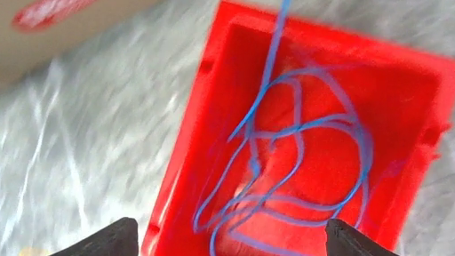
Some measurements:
- sideways offset of the red tray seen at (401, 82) from fingertips: right 0.08 meters
- the red tray depth: 0.19 meters
